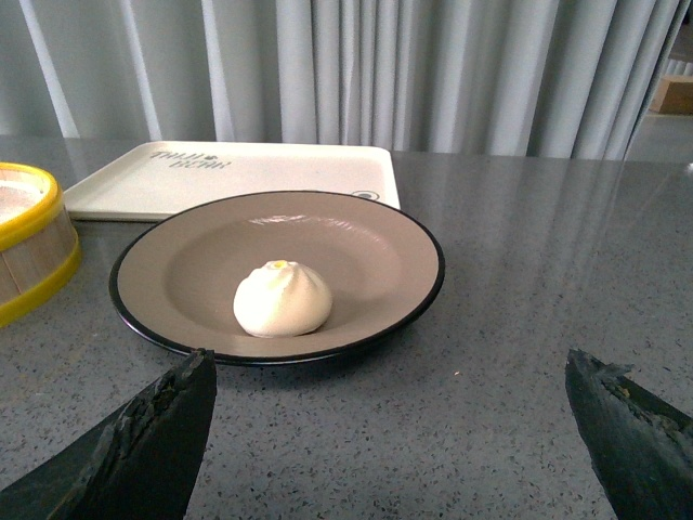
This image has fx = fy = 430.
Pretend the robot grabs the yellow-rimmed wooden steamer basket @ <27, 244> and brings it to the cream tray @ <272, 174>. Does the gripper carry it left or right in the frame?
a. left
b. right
b. right
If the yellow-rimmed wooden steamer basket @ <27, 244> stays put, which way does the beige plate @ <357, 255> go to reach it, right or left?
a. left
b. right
a. left
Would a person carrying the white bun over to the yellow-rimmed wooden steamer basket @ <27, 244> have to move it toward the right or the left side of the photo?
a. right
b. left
b. left
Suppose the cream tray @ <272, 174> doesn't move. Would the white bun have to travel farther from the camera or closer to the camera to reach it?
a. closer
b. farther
b. farther
